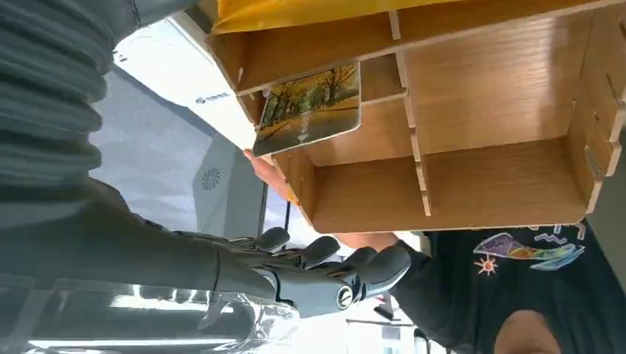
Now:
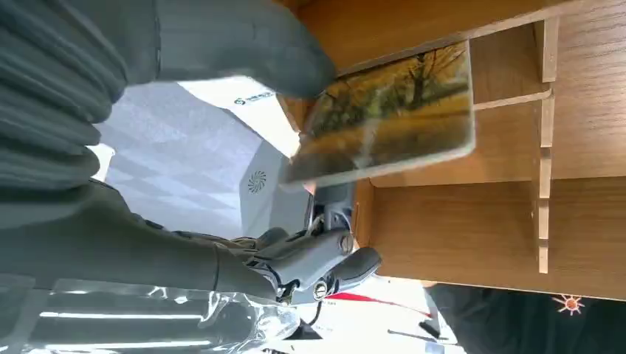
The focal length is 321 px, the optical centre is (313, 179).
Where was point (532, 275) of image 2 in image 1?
[424, 219]
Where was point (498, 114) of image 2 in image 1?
[394, 108]
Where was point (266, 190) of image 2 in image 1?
[220, 187]
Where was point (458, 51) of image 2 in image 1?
[354, 67]
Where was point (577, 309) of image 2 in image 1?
[492, 269]
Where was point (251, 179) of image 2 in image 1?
[204, 178]
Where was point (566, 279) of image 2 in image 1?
[446, 219]
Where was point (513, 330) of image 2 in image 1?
[444, 292]
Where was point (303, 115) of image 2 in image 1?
[257, 110]
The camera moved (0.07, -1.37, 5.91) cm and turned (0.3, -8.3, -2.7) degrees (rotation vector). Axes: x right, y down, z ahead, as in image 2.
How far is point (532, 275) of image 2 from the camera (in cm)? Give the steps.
Match in image 1: (424, 219)
Lens distortion: small
With the camera's turn undone = (424, 219) rotated by (-0.3, 8.3, 2.7) degrees = (477, 230)
Disparity in x = 477 - 532 = -55 px
Pixels from centre = 477 - 313 = 164 px
Depth = (focal length × move right - pixels from centre × move ahead) / disparity = (321 × 0.07 - 164 × 5.91) / (-55) = (22.47 - 969.24) / (-55) = -946.77 / (-55) = 17.2 cm
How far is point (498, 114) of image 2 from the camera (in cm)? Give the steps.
Match in image 1: (394, 108)
Lens distortion: small
With the camera's turn undone = (394, 108) rotated by (-0.3, 8.3, 2.7) degrees = (449, 111)
Disparity in x = 449 - 498 = -49 px
Pixels from centre = 449 - 313 = 136 px
Depth = (focal length × move right - pixels from centre × move ahead) / disparity = (321 × 0.07 - 136 × 5.91) / (-49) = (22.47 - 803.76) / (-49) = -781.29 / (-49) = 15.9 cm
